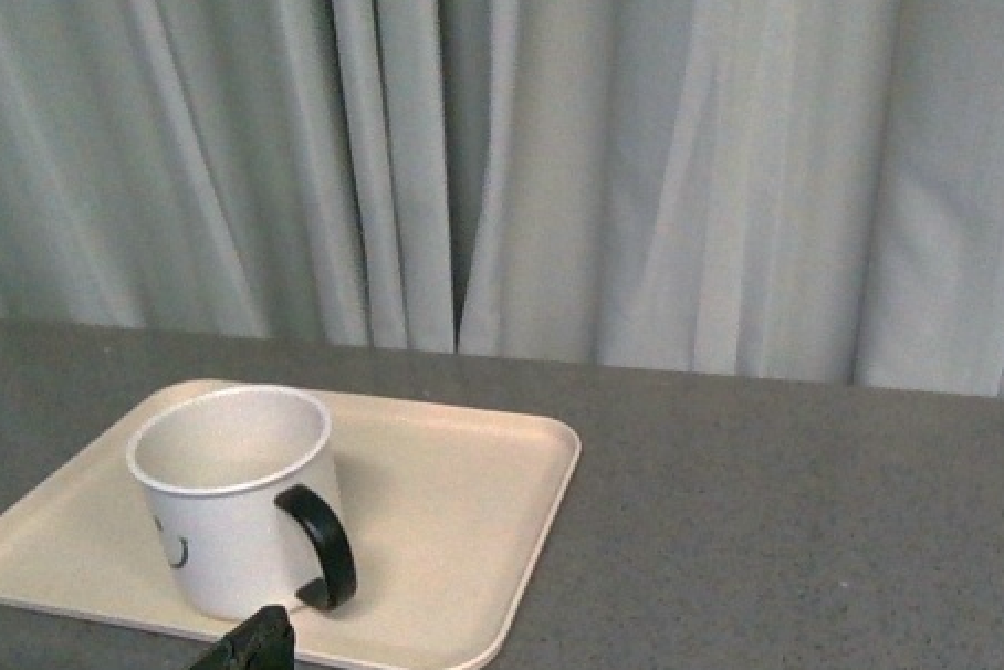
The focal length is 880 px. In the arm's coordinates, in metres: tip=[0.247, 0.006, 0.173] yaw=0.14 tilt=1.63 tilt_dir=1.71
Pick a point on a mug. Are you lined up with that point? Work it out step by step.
Mug: pixel (235, 556)
Where the gripper would land, going straight down: below the image
Error right in the image ≈ -0.178 m
Error up in the image ≈ 0.266 m
Image right, in the arm's axes = (cos(yaw), sin(yaw)) = (cos(0.14), sin(0.14)) = (0.990, 0.140)
Image up, in the arm's axes = (-sin(yaw), cos(yaw)) = (-0.140, 0.990)
Move = error right · image right + error up · image up = -0.178 · (0.990, 0.140) + 0.266 · (-0.140, 0.990) = (-0.213, 0.238) m
New position = tip + move = (0.247, 0.006) + (-0.213, 0.238) = (0.034, 0.244) m
Length of the move = √((-0.213)² + 0.238²) = 0.319 m
Lined up (within 0.02 m)? 0.319 ≥ 0.02, so no
